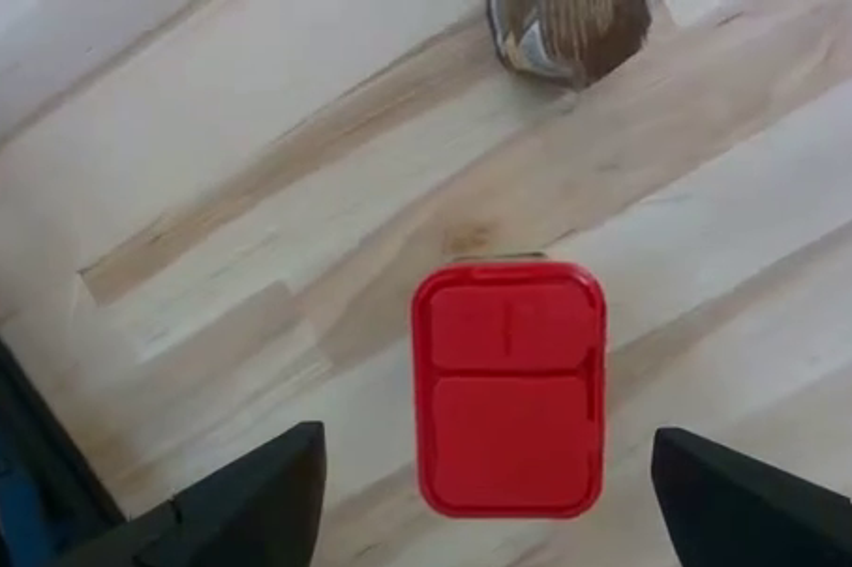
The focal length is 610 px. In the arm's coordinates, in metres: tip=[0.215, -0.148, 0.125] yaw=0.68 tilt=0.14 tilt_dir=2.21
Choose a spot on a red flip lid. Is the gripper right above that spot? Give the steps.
Red flip lid: pixel (507, 312)
Where the gripper would land: (475, 383)
Offset right in the picture ≈ 0.008 m
Offset up in the picture ≈ 0.018 m
Picture right, in the arm's axes = (cos(yaw), sin(yaw)) = (cos(0.68), sin(0.68)) = (0.778, 0.629)
Picture up, in the arm's axes = (-sin(yaw), cos(yaw)) = (-0.629, 0.778)
Move = offset right * picture right + offset up * picture up = 0.008 * (0.778, 0.629) + 0.018 * (-0.629, 0.778) = (-0.005, 0.019) m
Target = tip + move = (0.215, -0.148) + (-0.005, 0.019) = (0.210, -0.129) m
Length of the move = sqrt((-0.005)^2 + 0.019^2) = 0.01965 m
Lined up (within 0.02 m)? 0.01965 < 0.02, so yes
